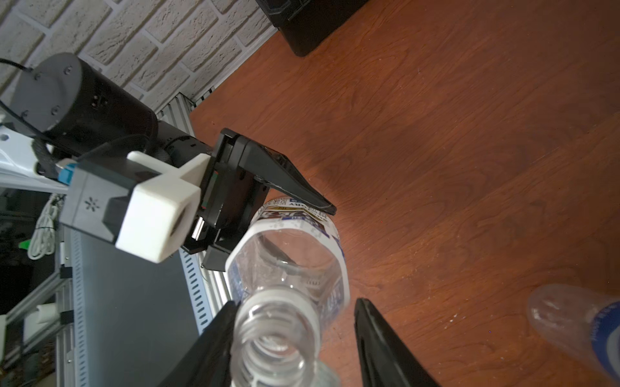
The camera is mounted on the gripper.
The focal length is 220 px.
> Can you tell me whether the spot at pixel column 74, row 80 or the spot at pixel column 351, row 146 is closer to the camera?
spot at pixel column 74, row 80
> Which one is farther, camera-wise: the spot at pixel column 350, row 358 or the spot at pixel column 249, row 65?
spot at pixel column 249, row 65
> What is the distance between the camera and the spot at pixel column 234, row 21 in centimetres?
52.6
